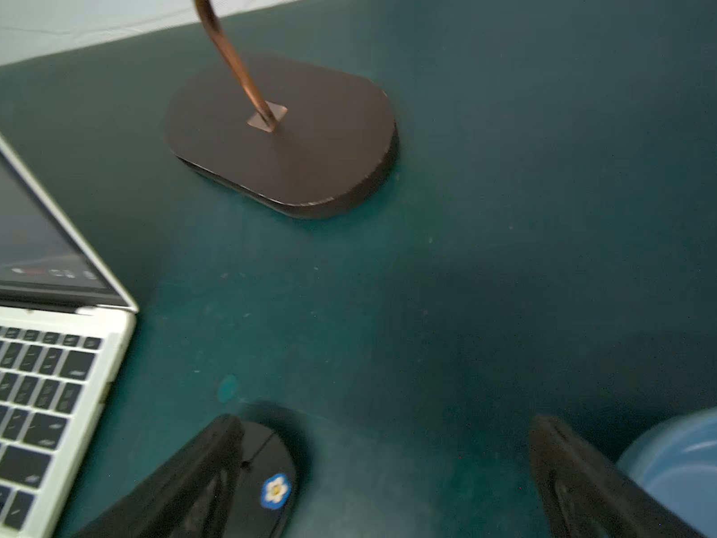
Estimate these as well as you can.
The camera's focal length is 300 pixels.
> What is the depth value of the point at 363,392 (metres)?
Maybe 0.178 m.
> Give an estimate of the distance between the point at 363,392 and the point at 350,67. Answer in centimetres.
Approximately 26.8 cm.
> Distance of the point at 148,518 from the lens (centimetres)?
Its depth is about 7.0 cm.
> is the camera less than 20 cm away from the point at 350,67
No.
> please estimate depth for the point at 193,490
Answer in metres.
Roughly 0.083 m from the viewpoint.
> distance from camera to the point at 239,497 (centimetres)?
It's 16.3 cm away.
